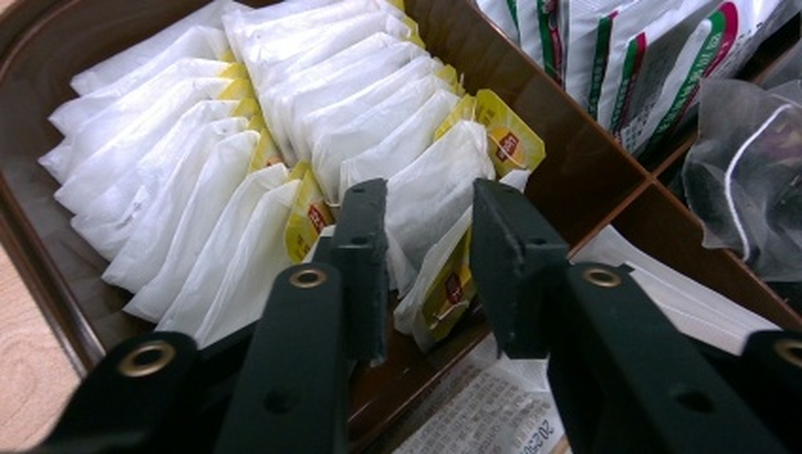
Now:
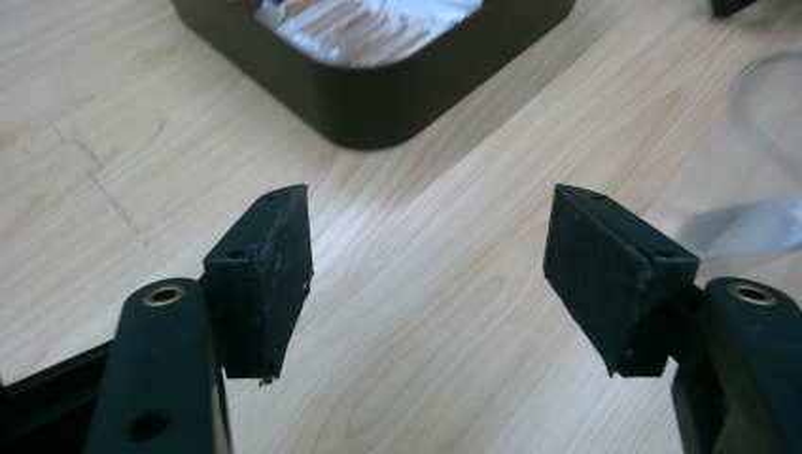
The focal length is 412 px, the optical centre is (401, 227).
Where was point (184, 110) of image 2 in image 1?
out of view
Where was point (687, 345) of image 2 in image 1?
on the gripper
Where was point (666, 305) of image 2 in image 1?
on the gripper
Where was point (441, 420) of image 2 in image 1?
out of view
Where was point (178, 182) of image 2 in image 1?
out of view
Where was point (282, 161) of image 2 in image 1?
out of view
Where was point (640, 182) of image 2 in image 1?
out of view
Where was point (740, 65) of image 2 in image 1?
out of view
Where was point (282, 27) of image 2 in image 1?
out of view
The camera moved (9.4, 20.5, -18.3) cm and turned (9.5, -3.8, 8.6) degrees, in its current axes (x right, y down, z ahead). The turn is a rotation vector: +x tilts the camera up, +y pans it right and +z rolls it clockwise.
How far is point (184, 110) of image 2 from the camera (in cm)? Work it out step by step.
Same point in image 1: out of view, so can't triangulate
Depth ≈ 27.3 cm
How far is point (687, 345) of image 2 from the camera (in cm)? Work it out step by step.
Same point in image 1: it moves with the camera, so can't triangulate
Depth ≈ 7.2 cm
